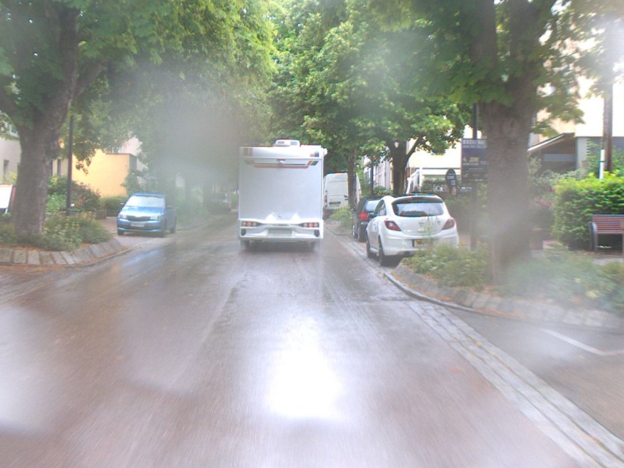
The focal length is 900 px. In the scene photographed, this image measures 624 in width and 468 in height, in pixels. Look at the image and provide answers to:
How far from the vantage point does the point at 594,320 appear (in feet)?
35.2

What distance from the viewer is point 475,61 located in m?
13.2

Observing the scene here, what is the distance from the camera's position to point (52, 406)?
6528 mm

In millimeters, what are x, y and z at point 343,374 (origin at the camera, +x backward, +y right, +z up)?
(-7649, 261, -1128)

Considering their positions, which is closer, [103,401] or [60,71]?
[103,401]

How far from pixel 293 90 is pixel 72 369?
2632cm

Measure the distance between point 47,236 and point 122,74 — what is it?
5.07m

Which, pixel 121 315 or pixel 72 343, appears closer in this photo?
pixel 72 343

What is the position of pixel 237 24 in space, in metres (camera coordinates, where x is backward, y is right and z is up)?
(-23.35, -1.95, 5.21)

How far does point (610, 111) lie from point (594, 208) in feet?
21.0

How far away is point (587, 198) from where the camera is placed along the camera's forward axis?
22299mm

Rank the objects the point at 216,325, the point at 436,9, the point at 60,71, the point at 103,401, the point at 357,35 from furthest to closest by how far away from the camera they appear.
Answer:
the point at 357,35 > the point at 60,71 > the point at 436,9 > the point at 216,325 > the point at 103,401

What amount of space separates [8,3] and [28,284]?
626cm

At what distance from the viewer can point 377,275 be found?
1637cm

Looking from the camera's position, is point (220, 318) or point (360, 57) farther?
point (360, 57)

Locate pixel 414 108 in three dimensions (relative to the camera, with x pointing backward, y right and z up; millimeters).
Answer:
(-31257, 3578, 4155)

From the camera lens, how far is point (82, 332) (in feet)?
32.3

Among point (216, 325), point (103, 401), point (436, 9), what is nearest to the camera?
point (103, 401)

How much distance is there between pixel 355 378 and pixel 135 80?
16.1m

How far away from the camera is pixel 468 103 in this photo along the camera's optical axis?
12801 mm

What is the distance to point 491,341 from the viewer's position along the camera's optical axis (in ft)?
31.6

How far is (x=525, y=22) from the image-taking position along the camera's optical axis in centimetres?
1310

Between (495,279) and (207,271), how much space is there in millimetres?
6146
